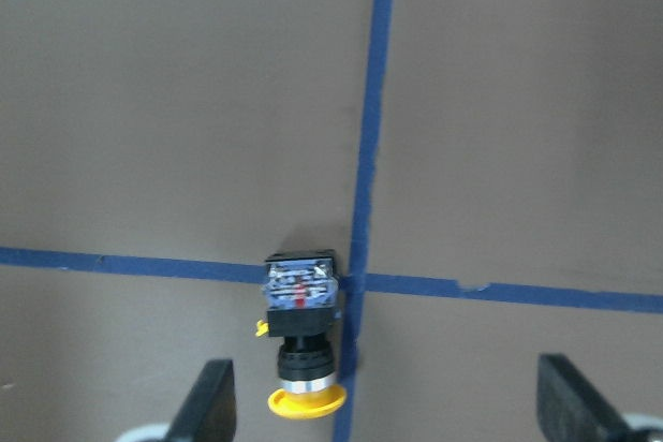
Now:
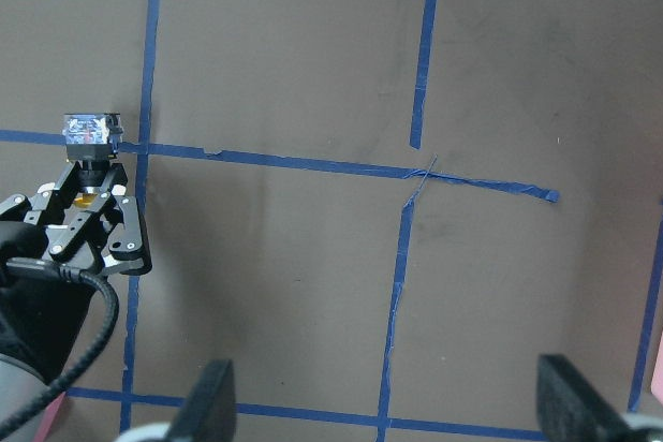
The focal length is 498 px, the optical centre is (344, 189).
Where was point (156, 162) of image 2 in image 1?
[380, 304]
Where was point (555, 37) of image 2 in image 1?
out of view
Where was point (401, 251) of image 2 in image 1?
out of view
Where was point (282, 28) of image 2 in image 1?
[598, 75]
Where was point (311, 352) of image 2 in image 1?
out of view
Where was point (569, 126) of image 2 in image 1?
out of view
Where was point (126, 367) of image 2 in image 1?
out of view
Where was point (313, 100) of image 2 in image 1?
[650, 194]
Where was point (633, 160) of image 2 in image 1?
out of view
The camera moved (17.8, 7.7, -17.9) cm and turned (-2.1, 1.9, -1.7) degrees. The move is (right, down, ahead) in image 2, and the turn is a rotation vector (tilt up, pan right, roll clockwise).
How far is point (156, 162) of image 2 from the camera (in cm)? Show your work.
Same point in image 1: (380, 304)
Lens distortion: small
With the camera's turn undone = (380, 304) rotated by (2.1, -1.9, 1.7) degrees = (360, 286)
Parallax in x = 360 - 156 = 204 px
Pixels from centre = 360 - 344 = 16 px
Depth = (focal length * move right - pixels from centre * move ahead) / parallax = (498 * 17.8 - 16 * (-17.9)) / 204 = (8864.4 - (-286.4)) / 204 = 9150.8 / 204 = 44.9 cm
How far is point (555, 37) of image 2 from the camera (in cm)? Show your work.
Same point in image 1: out of view, so can't triangulate
Depth ≈ 43.8 cm
